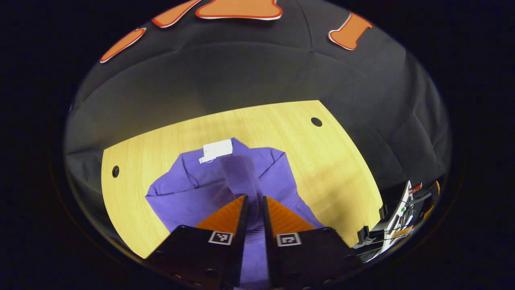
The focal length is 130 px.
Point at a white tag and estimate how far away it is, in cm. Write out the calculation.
Location: (217, 150)
Opposite edges: (203, 153), (232, 147)
Size in the image = sqrt((232 - 203)^2 + (153 - 147)^2) = 30 px
True size: about 9.6 cm
Distance from the camera = focal length * true size / size in the image = 130 * 9.6 / 30 = 41.6 cm
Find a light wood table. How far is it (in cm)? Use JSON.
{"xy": [321, 161], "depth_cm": 41.7}
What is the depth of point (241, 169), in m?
0.174
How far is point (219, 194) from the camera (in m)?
0.315
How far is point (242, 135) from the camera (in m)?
0.448
